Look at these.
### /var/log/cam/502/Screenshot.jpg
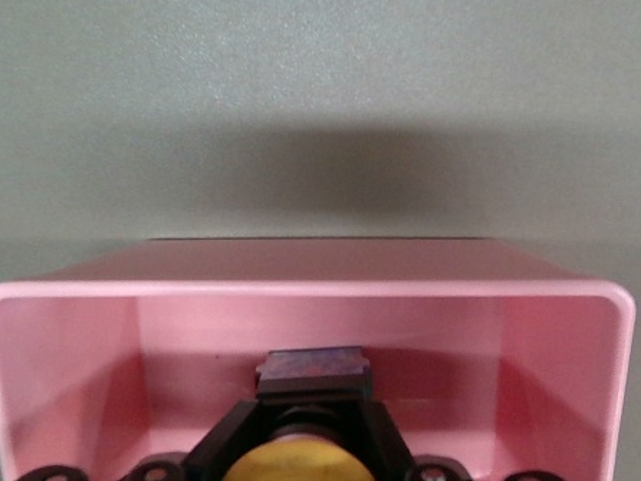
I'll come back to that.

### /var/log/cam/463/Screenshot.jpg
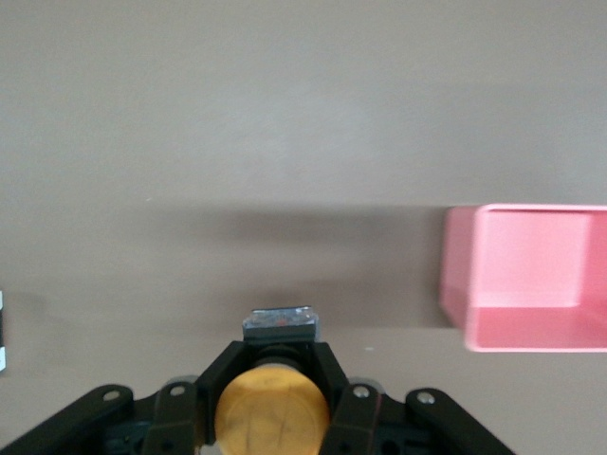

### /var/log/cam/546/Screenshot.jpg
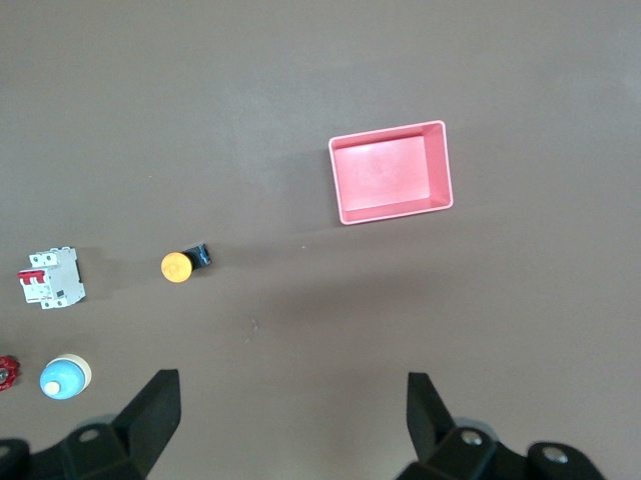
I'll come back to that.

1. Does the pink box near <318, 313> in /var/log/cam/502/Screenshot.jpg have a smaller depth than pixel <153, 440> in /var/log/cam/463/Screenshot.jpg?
no
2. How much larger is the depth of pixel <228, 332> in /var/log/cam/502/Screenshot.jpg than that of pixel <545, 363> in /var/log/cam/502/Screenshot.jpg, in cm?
3.7
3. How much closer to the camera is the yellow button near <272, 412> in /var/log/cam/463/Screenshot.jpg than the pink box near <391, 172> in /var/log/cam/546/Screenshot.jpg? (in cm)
43.0
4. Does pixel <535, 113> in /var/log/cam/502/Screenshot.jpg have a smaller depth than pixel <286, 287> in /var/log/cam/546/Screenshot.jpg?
yes
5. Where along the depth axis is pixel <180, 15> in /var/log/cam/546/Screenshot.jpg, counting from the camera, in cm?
50.8
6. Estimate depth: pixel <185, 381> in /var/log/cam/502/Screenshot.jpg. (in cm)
20.3
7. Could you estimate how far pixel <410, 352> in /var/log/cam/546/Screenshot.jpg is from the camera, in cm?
59.4
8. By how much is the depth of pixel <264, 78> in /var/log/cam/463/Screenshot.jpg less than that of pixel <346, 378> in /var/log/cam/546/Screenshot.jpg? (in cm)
30.2
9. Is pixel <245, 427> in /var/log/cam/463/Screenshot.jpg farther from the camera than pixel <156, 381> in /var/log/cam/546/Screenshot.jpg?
no
